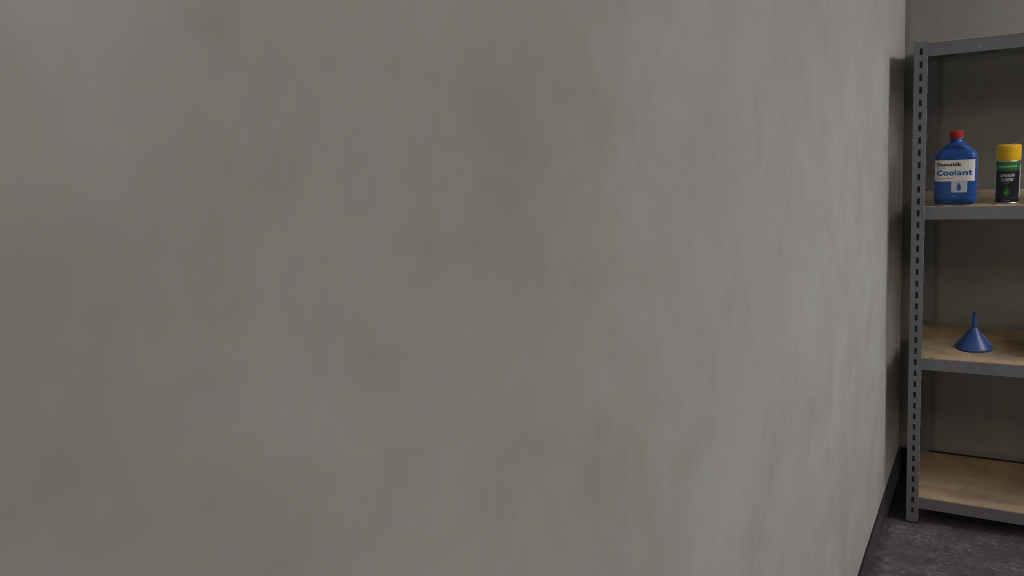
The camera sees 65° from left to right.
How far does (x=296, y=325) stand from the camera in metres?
0.463

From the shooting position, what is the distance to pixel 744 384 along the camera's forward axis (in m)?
1.258

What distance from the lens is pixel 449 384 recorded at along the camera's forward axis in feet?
1.942

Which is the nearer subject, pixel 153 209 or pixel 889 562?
pixel 153 209

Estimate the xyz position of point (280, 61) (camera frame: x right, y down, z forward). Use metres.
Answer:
(-0.128, -0.125, 0.445)

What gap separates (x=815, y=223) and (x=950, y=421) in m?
1.813

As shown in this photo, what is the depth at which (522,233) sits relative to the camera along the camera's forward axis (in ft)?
2.204

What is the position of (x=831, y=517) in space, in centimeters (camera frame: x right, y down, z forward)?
(77.5, 55.7, 195.0)

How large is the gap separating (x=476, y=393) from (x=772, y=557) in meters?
1.054

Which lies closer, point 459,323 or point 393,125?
point 393,125

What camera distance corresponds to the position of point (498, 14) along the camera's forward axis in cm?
62.9

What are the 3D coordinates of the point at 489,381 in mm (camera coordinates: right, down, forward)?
(-18, 74, 638)

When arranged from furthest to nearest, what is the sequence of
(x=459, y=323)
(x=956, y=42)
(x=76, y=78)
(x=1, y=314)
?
1. (x=956, y=42)
2. (x=459, y=323)
3. (x=76, y=78)
4. (x=1, y=314)

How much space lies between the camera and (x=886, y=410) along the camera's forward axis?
2.773 metres

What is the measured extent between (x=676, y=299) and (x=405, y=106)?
544mm

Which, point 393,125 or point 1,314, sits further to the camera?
point 393,125

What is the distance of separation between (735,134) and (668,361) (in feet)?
1.287

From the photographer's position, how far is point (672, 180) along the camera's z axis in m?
0.961

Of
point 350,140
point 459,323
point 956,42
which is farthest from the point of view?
point 956,42

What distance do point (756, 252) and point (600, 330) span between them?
577 mm

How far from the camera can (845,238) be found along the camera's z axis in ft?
6.454

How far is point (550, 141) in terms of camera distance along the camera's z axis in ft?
2.317

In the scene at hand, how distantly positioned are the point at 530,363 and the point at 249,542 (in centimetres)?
30.7
